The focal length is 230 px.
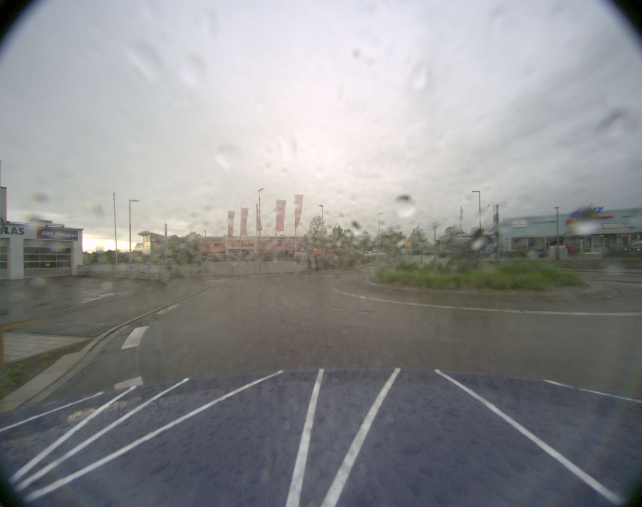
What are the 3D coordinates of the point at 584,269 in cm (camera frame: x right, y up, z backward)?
(1921, -101, -1651)

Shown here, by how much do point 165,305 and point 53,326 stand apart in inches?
113

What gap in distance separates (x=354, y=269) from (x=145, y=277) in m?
20.3

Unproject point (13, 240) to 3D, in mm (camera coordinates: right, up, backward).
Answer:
(-25884, 1298, -18878)

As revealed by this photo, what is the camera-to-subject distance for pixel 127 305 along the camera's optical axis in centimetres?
857

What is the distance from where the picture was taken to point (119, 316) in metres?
6.95

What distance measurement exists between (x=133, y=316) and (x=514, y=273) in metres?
14.3

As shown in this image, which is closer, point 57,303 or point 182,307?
point 182,307

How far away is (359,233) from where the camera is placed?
69.4m

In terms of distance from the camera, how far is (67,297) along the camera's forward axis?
1078 cm

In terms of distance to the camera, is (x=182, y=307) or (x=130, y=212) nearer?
(x=182, y=307)

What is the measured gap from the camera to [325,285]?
13697 millimetres

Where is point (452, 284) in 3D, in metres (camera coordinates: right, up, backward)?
(4.80, -1.05, -8.28)

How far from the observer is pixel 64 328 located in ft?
18.8

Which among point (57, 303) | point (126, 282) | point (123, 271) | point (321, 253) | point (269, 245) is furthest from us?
point (269, 245)

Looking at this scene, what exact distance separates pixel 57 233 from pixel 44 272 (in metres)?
3.73

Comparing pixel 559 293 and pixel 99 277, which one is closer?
pixel 559 293

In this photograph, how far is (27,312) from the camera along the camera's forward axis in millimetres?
7549

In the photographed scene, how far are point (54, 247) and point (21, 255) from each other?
7.41 ft

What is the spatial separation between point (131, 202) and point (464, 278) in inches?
1068

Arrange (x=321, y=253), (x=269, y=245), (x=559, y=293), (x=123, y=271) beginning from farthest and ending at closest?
(x=269, y=245), (x=321, y=253), (x=123, y=271), (x=559, y=293)

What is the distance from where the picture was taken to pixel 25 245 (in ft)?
63.9

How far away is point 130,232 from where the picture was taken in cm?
2097
